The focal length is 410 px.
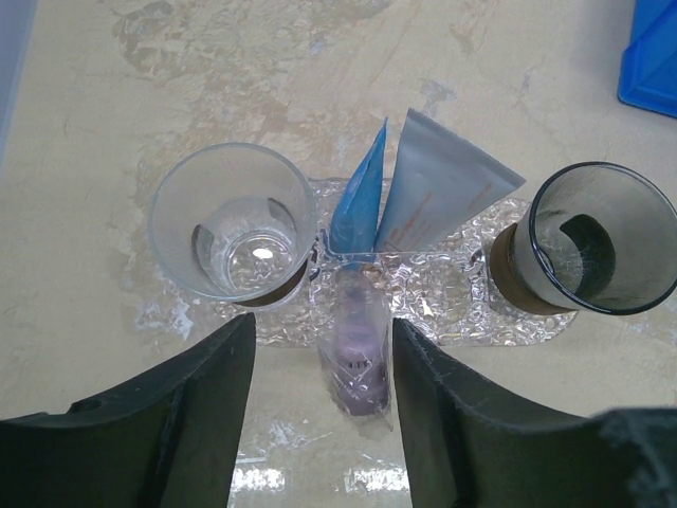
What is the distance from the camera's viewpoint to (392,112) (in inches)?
13.75

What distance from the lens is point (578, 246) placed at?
0.273 metres

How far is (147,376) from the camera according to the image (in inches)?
3.49

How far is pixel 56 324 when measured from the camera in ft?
0.970

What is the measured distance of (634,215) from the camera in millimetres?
229

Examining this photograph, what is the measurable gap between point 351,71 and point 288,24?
73 mm

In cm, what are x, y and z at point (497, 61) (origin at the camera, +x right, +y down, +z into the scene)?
(13.7, -17.5, 36.6)

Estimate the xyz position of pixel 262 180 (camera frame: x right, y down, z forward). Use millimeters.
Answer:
(-47, -43, 233)

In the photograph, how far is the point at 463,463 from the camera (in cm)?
6.4

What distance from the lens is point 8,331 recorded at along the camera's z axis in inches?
11.54

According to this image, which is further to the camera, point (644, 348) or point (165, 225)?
point (644, 348)

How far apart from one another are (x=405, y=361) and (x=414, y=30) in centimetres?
34.9

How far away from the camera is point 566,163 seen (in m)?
0.345

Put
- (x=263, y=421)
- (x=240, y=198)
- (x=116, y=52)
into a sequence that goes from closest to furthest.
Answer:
(x=240, y=198)
(x=263, y=421)
(x=116, y=52)

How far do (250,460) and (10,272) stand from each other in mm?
225

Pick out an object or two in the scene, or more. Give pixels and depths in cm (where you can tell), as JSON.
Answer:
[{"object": "lilac toothbrush", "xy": [359, 355]}, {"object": "tray", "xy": [455, 311]}, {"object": "thinner blue wedge", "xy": [354, 195], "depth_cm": 16.3}, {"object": "smoky brown cup", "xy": [592, 238], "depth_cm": 26.0}, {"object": "toothpaste", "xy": [439, 180], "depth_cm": 16.7}, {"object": "clear cup", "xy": [234, 227]}]

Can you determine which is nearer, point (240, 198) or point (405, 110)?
point (240, 198)

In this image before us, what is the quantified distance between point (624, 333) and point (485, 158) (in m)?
0.254
